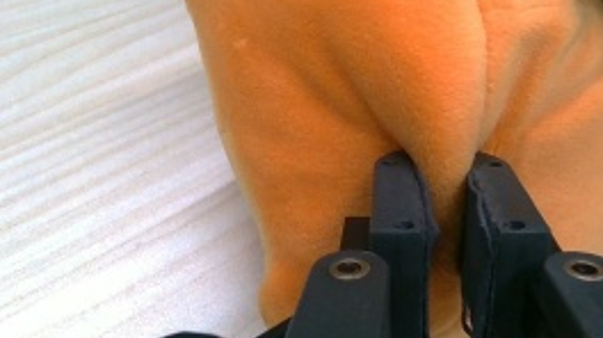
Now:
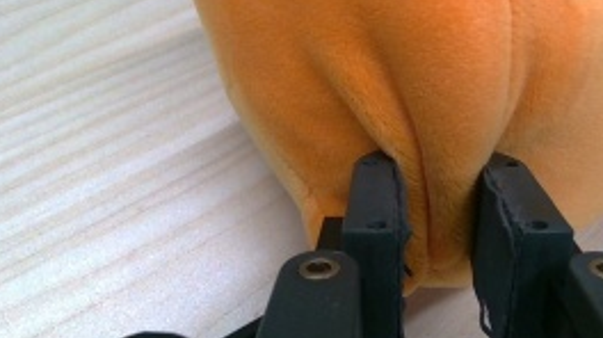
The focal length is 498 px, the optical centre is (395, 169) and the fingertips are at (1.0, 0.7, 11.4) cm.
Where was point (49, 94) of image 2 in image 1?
[49, 133]
